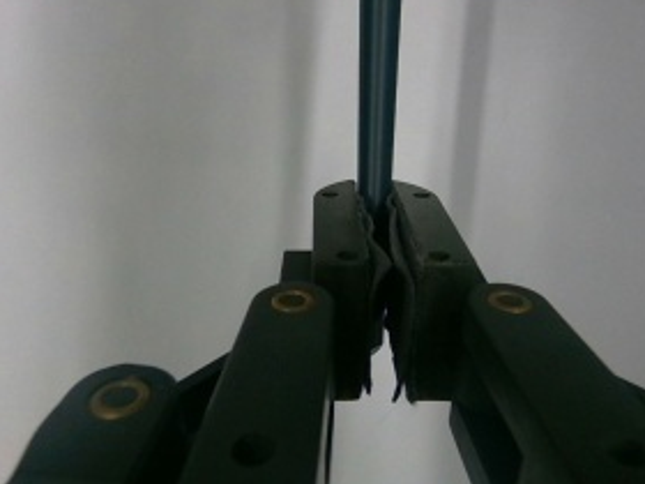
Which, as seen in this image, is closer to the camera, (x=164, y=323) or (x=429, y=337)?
(x=429, y=337)

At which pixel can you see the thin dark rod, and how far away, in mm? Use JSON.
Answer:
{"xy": [378, 84], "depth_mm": 91}

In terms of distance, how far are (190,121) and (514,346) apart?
127 mm

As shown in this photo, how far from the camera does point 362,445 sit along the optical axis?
0.151 metres

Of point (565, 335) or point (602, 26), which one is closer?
point (565, 335)

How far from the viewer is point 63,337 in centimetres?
15.8

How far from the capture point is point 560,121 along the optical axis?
0.503ft

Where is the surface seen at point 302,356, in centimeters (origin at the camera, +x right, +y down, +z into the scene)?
(-0.2, 1.5, 6.5)

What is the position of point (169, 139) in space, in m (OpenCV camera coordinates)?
(-0.048, -0.032, 0.159)

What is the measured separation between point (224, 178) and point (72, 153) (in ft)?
0.163

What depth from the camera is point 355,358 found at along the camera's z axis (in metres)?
0.084

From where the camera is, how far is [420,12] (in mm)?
157

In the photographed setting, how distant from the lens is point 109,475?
0.163ft

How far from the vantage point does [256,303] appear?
76 millimetres

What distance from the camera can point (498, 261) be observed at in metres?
0.152

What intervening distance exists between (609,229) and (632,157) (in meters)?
0.023

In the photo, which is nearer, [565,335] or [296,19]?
[565,335]

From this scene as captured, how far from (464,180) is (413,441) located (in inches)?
3.20
